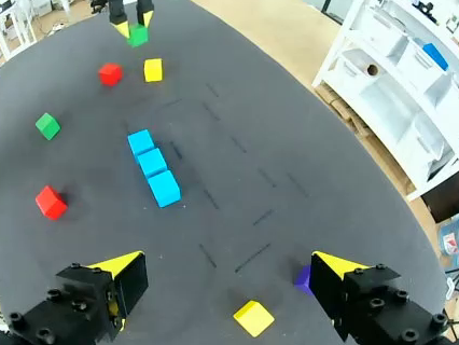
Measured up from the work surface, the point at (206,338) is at 0.0 inches.
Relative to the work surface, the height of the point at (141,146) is 1.1 inches.
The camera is 10.8 inches above the work surface.
